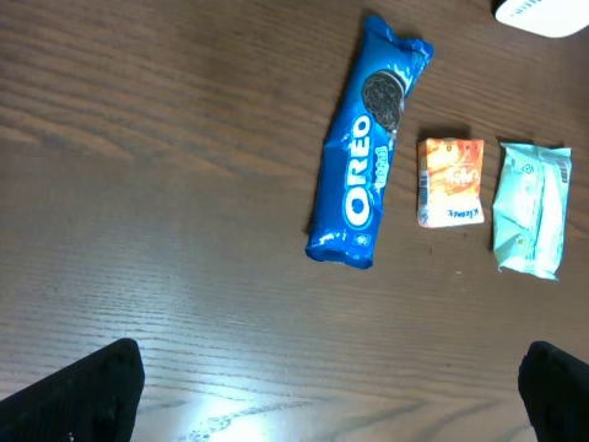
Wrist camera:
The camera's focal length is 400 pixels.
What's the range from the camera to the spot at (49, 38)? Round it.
Around 29 cm
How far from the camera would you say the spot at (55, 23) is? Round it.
Around 29 cm
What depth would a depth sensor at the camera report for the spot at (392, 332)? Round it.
Around 36 cm
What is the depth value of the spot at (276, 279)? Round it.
Around 33 cm
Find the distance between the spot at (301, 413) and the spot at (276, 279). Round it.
Around 12 cm
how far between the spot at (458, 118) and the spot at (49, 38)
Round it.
Around 32 cm
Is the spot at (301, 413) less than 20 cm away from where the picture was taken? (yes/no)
No
